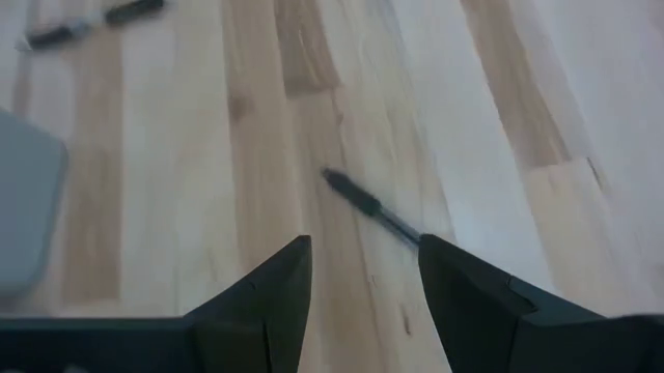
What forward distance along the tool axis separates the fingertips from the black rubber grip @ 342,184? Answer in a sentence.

The axial distance from the jaws to the black rubber grip @ 342,184 is 0.102 metres.

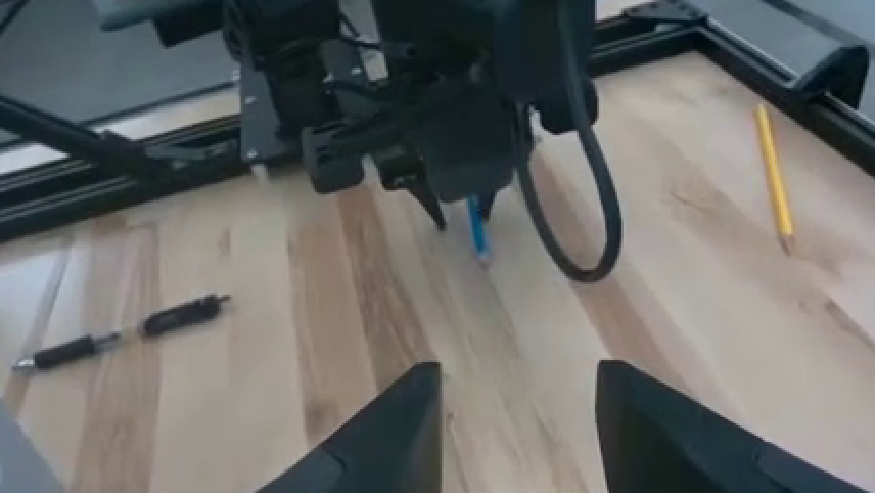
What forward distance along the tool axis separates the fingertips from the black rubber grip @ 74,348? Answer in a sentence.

The axial distance from the jaws to the black rubber grip @ 74,348 is 0.295 metres.

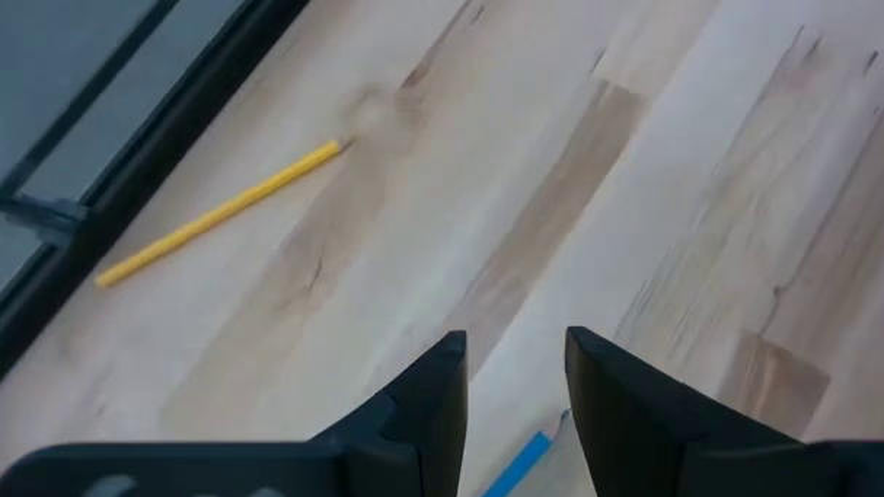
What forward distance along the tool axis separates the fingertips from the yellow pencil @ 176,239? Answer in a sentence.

The axial distance from the jaws to the yellow pencil @ 176,239 is 0.160 metres.

